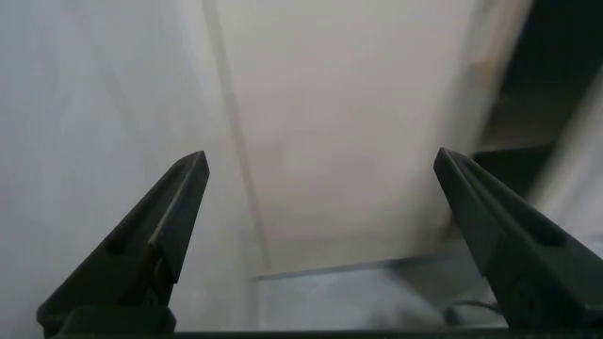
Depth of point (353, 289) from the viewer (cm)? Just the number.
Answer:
77.6
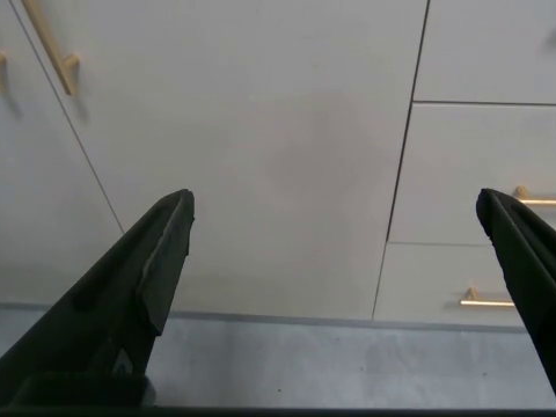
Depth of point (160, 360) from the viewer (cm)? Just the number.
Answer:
75.7
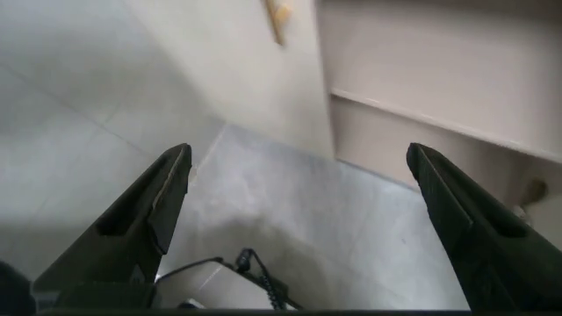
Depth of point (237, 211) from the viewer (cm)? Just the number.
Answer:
90.6
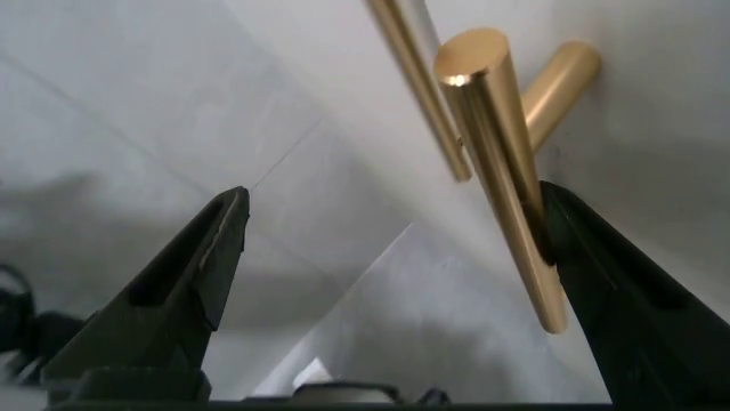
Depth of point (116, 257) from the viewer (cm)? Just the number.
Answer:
54.6
